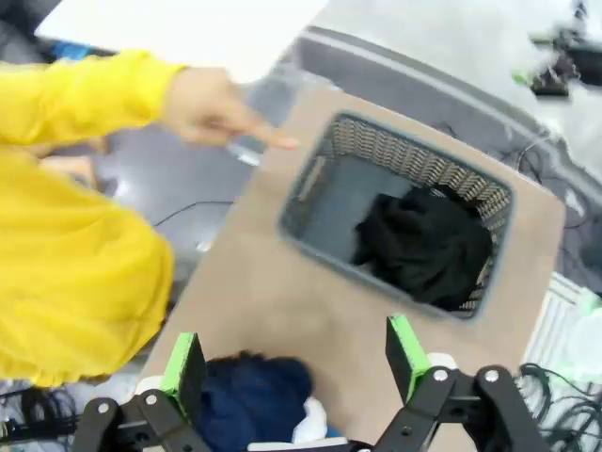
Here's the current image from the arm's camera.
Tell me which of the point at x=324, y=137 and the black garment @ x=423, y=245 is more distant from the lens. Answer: The point at x=324, y=137
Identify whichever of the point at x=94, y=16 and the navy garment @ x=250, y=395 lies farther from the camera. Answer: The point at x=94, y=16
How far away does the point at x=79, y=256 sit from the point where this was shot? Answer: 47.4 cm
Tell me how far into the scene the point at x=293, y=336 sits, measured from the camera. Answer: 54.0 cm
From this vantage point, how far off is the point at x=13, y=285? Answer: 35.8 cm
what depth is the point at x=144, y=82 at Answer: 31.9 cm
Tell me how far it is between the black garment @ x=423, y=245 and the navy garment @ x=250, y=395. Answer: 29.3 cm
